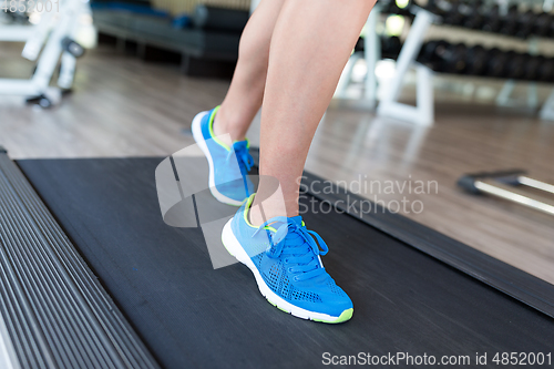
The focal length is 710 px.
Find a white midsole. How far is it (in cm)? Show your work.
Pixel: (259, 280)
Opposite edges: (222, 236), (332, 320)
Size in the image = √((332 - 222)² + (320 - 236)²) = 138 px
Real size ≈ 22.8 cm
Depth = focal length × real size / size in the image = 710 × 22.8 / 138 = 117.3 cm
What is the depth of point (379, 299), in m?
1.15
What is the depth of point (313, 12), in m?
1.05
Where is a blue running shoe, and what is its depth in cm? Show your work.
Pixel: (287, 266)
Opposite edges: (234, 216), (346, 320)
Size in the image = √((346 - 234)² + (320 - 216)²) = 153 px
Real size ≈ 23.6 cm
Depth = focal length × real size / size in the image = 710 × 23.6 / 153 = 109.5 cm
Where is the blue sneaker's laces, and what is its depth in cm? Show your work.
Pixel: (296, 247)
Opposite edges: (269, 219), (321, 273)
Size in the image = √((321 - 269)² + (273 - 219)²) = 75 px
Real size ≈ 11.5 cm
Depth = focal length × real size / size in the image = 710 × 11.5 / 75 = 108.9 cm
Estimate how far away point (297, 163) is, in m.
1.11
